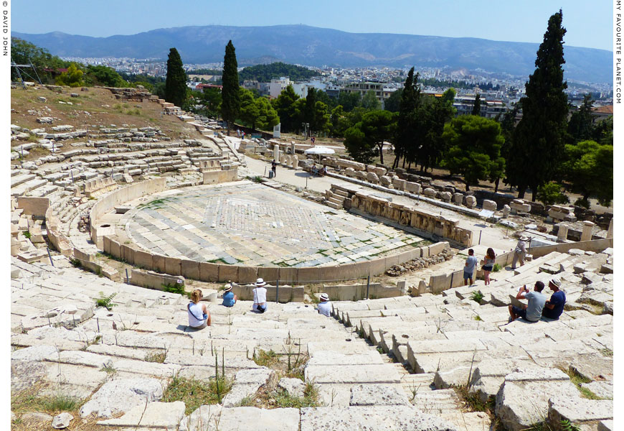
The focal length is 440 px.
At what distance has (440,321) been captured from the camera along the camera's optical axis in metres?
8.71

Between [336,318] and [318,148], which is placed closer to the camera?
[336,318]

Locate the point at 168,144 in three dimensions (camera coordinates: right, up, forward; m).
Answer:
(-9.76, 4.84, 29.66)

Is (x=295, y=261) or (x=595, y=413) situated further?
(x=295, y=261)

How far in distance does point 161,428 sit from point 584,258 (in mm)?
14363

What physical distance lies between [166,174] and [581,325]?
22.8 metres

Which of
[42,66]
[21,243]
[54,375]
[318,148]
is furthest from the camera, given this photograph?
[42,66]

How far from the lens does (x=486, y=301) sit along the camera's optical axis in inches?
421

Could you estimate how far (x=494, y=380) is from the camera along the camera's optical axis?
4.82 meters

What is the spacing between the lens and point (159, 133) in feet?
102

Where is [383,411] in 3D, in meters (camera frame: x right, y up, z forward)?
(0.67, -1.84, 4.12)

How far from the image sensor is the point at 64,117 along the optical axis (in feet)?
94.9

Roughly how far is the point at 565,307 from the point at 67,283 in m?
11.9

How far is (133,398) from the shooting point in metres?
4.50

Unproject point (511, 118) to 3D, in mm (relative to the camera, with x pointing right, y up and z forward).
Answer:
(27209, 13188, 59750)

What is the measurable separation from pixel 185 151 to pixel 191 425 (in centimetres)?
2666

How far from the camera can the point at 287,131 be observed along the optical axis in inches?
2447

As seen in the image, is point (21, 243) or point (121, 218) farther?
point (121, 218)

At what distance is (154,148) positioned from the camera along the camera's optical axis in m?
28.6

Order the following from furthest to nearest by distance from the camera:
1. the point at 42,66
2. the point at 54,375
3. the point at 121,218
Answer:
the point at 42,66
the point at 121,218
the point at 54,375

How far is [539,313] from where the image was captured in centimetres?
820

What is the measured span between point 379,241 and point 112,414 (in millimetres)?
14008

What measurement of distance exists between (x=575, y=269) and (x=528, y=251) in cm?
297
